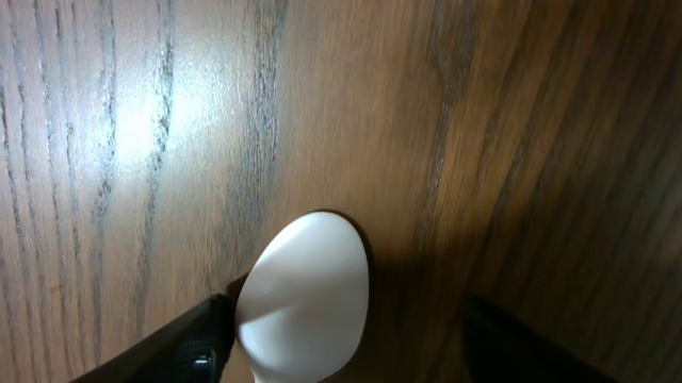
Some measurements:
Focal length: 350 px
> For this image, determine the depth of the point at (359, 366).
Approximately 10.2 centimeters
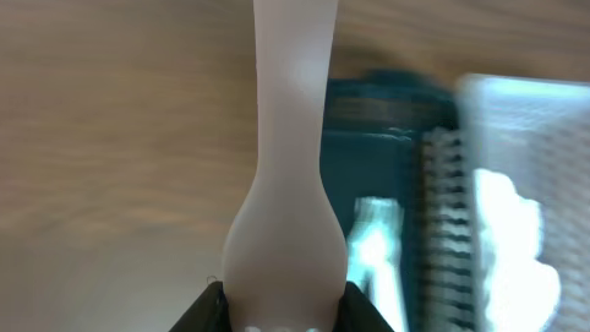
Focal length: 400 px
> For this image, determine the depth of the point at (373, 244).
Approximately 35.0 centimeters
